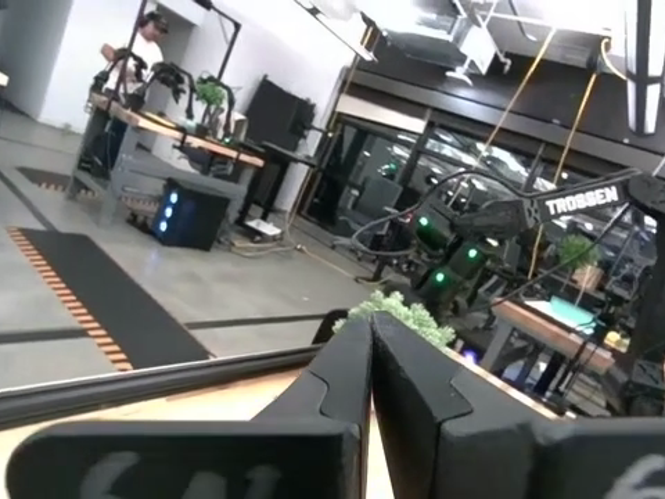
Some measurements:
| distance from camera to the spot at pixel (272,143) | 4.11 metres. |
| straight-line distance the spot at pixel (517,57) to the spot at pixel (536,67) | 0.22 metres. |
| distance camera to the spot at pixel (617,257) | 2.88 metres. |
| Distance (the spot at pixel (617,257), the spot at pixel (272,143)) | 2.87 metres. |
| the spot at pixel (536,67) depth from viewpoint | 4.51 metres. |
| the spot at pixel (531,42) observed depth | 4.41 metres. |
